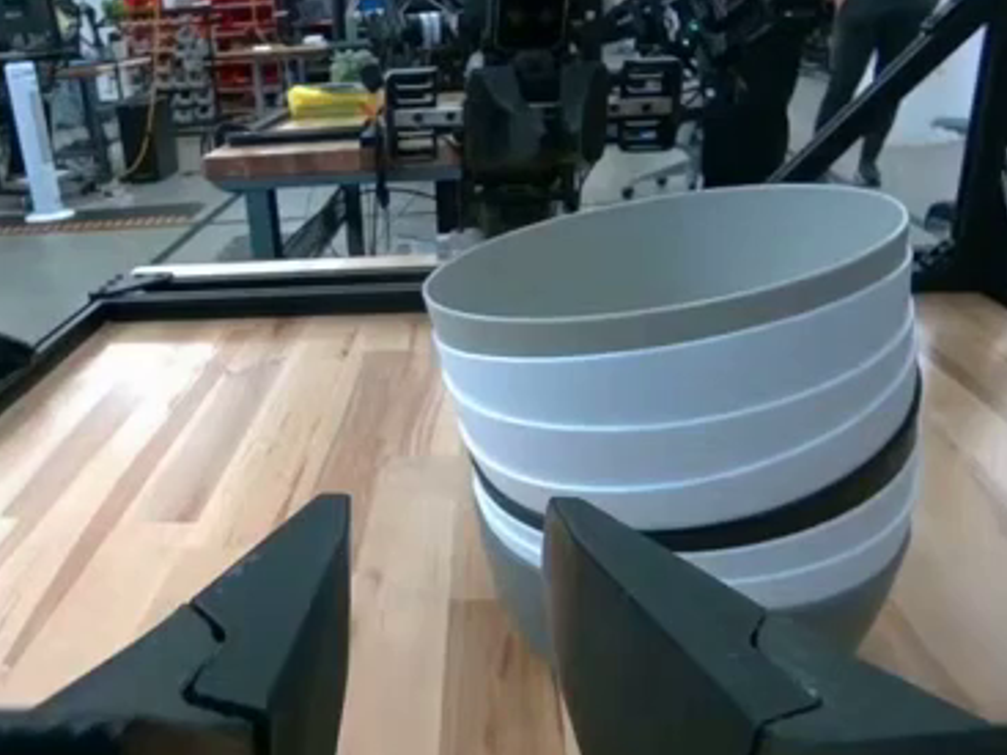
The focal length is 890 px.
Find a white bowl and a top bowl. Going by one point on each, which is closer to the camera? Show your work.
White bowl: pixel (709, 377), depth: about 23.2 cm
Top bowl: pixel (684, 267), depth: about 36.3 cm
Comparison: 23.2 < 36.3
Answer: white bowl
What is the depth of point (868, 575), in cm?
26.2
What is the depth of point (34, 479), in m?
0.518
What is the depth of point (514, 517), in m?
0.278
